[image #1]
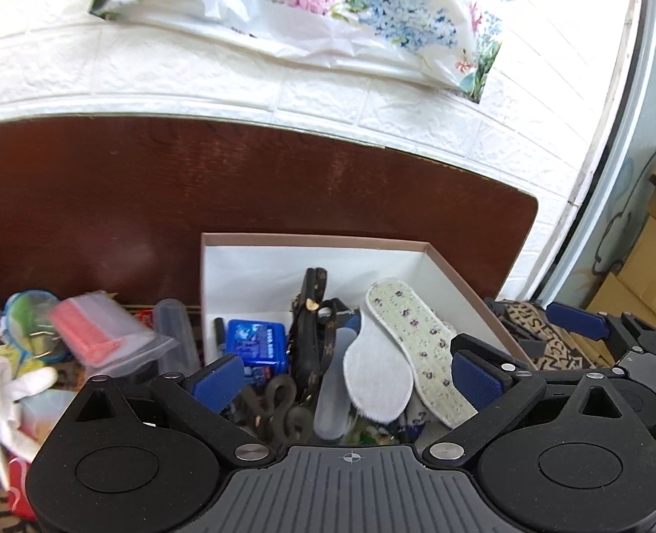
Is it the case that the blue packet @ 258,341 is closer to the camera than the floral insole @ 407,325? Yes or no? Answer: Yes.
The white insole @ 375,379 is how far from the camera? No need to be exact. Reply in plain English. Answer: From the viewpoint of this photo, the white insole @ 375,379 is 294 millimeters away.
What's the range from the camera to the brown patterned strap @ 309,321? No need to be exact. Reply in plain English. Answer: In this image, the depth of the brown patterned strap @ 309,321 is roughly 307 millimeters.
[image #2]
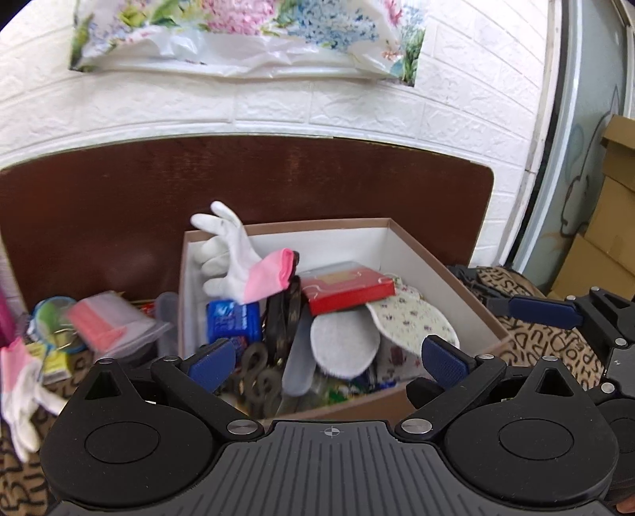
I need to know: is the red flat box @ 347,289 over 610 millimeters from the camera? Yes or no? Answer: No.
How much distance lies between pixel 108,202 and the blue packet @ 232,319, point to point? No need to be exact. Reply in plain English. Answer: The 3D distance between pixel 108,202 and the blue packet @ 232,319 comes to 219 millimeters.
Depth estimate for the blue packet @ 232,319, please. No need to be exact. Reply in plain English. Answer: From the lens, the blue packet @ 232,319 is about 297 millimeters away.
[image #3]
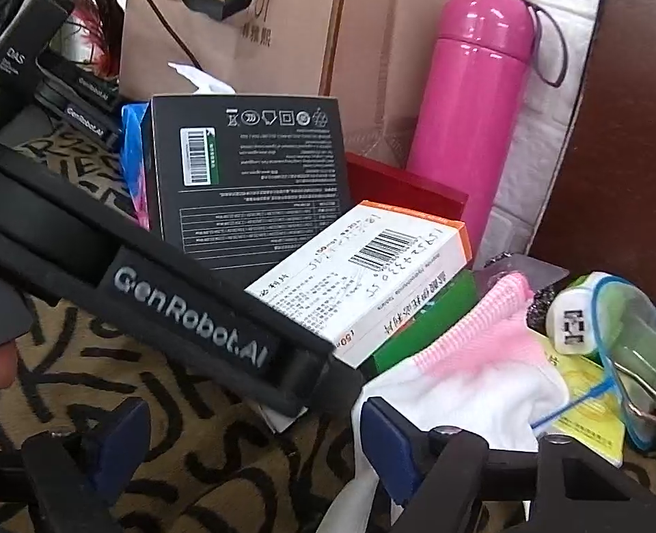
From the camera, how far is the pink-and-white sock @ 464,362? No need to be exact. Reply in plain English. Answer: Relative to the camera, the pink-and-white sock @ 464,362 sits at a depth of 190 millimeters.
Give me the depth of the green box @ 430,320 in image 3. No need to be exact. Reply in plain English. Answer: The green box @ 430,320 in image 3 sits 208 millimeters from the camera.
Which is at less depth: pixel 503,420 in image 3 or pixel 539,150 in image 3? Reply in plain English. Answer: Comparing how far pixel 503,420 in image 3 and pixel 539,150 in image 3 are from the camera, the nearer is pixel 503,420 in image 3.
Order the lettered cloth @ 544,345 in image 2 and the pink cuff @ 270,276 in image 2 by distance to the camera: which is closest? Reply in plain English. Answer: From the camera's viewpoint, the closer of the lettered cloth @ 544,345 in image 2 and the pink cuff @ 270,276 in image 2 is the pink cuff.
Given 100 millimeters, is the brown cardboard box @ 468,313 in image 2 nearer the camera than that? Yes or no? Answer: No.
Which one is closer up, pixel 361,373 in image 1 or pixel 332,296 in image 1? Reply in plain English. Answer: The nearer to the camera, of pixel 361,373 in image 1 and pixel 332,296 in image 1, is pixel 361,373 in image 1.
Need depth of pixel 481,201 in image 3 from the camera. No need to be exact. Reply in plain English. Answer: From the lens, pixel 481,201 in image 3 is about 314 millimeters away.
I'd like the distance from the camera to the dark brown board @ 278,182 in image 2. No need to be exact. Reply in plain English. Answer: Relative to the camera, the dark brown board @ 278,182 in image 2 sits at a depth of 366 millimeters.
